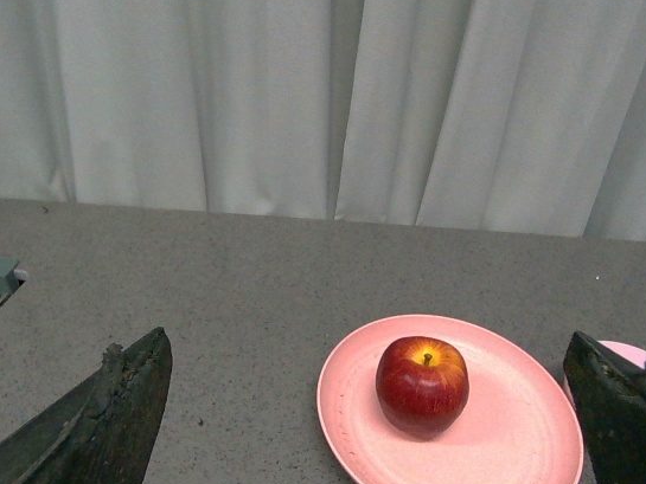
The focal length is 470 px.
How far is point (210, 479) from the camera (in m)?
0.370
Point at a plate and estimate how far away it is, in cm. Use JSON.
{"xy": [501, 470], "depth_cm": 38.7}
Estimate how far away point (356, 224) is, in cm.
72.7
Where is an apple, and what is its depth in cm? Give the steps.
Pixel: (422, 376)
Edge pixels: (422, 336), (422, 437)
Size in pixels = 437 - 336 = 101 px
Actual size: about 8.3 cm
Distance = focal length * actual size / size in pixels = 470 * 8.3 / 101 = 38.6 cm
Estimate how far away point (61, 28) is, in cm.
59.3
